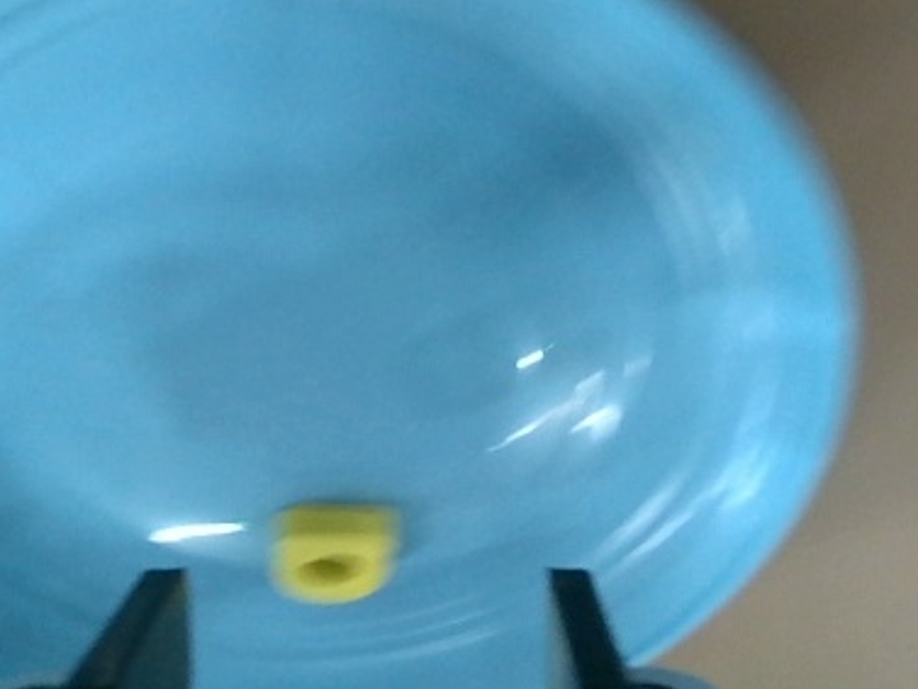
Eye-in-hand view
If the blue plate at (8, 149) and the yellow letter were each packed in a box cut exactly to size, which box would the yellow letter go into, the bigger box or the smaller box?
the smaller box
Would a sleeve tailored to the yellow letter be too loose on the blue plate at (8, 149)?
no
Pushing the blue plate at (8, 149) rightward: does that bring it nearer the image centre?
yes
